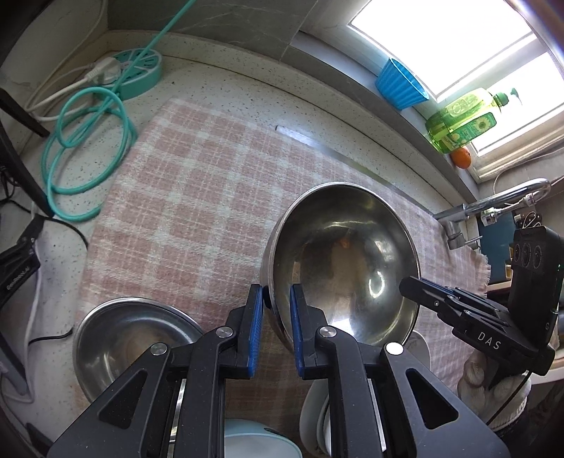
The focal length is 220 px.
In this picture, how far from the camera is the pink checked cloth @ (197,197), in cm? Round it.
Approx. 19 cm
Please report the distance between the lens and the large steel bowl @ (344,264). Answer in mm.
Approx. 175 mm
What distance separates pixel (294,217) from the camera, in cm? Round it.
Approx. 15 cm
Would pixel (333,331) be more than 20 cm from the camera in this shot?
No
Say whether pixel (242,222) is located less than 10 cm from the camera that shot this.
No
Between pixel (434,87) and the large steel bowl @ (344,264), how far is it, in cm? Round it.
Approx. 54 cm
